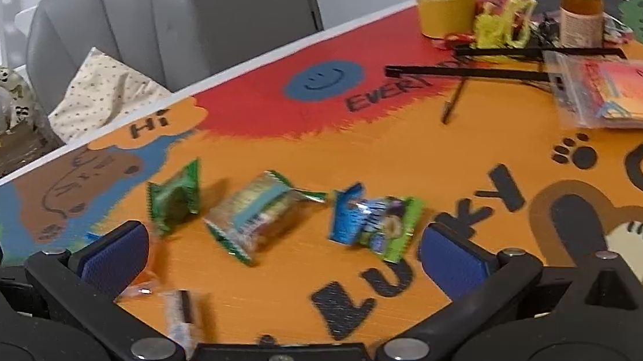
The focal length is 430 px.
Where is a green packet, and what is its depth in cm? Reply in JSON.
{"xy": [261, 210], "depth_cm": 30.8}
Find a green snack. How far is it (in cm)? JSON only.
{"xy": [174, 200], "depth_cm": 34.0}
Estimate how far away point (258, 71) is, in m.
0.57
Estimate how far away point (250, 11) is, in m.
2.03
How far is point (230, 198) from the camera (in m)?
0.33
